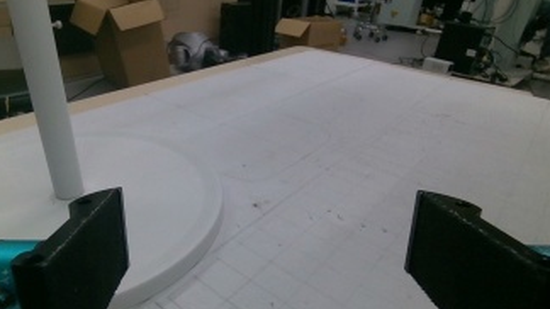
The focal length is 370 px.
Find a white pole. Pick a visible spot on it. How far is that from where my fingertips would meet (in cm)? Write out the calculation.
Where the fingertips would meet: at (262, 216), depth ≈ 11.4 cm
White pole: at (34, 43), depth ≈ 19.4 cm
Ahead = object depth - fingertip depth = 19.4 - 11.4 = 8.0 cm
Right of the fingertips ≈ -11.4 cm
Down from the fingertips ≈ -8.6 cm
Total distance = √(ahead² + right² + down²) = √(8.0² + (-11.4)² + (-8.6)²) = 16.4 cm
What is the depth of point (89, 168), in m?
0.281
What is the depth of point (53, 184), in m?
0.243
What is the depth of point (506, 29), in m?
2.893
